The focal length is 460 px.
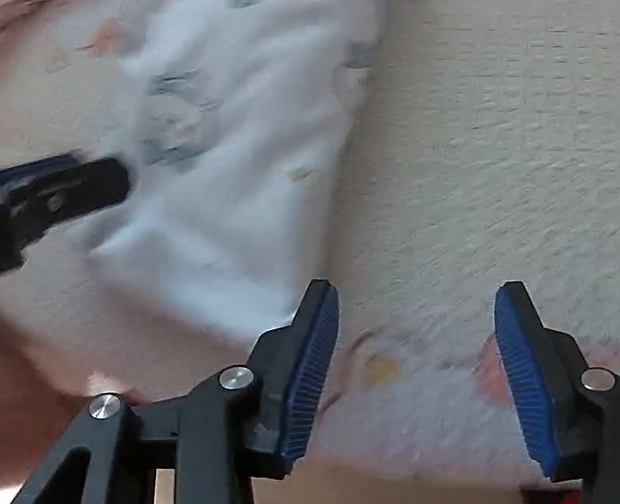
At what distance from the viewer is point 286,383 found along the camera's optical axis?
0.081 m

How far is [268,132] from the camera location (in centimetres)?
15.8

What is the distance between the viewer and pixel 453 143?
0.527 ft

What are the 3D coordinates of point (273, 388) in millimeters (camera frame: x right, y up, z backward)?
(-7, -25, -80)

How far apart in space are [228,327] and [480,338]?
89 mm

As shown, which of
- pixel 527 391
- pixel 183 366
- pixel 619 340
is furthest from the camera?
pixel 183 366

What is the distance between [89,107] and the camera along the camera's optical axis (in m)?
0.243

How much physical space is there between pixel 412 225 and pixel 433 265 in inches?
0.66

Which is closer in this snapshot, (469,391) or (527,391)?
(527,391)

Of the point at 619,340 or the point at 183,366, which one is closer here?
the point at 619,340

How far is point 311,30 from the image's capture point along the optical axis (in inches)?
6.07

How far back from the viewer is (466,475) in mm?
142

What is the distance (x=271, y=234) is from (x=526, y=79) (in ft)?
0.374

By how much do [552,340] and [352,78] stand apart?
4.70 inches

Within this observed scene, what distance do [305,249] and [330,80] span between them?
0.202 feet

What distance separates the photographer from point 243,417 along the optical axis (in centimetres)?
7.7

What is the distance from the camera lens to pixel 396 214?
165mm

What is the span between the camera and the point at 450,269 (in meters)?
0.155

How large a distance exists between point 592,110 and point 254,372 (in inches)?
5.89

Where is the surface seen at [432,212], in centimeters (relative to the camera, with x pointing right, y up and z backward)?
(4.4, 1.4, -16.0)

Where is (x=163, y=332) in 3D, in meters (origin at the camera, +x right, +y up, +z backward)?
(-0.066, -0.037, -0.196)

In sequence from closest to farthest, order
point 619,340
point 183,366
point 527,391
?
point 527,391, point 619,340, point 183,366

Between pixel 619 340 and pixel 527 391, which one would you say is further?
pixel 619 340
